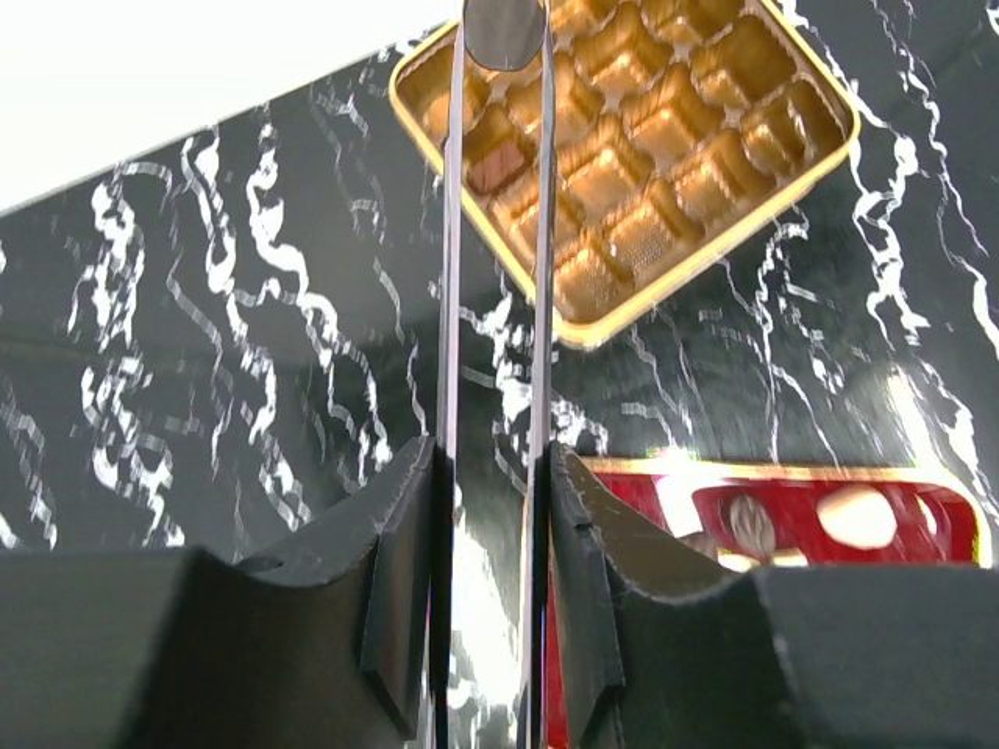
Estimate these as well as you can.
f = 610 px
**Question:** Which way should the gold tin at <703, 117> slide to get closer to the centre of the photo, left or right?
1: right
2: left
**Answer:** 2: left

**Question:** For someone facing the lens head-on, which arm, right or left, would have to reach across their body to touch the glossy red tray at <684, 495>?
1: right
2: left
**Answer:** 1: right

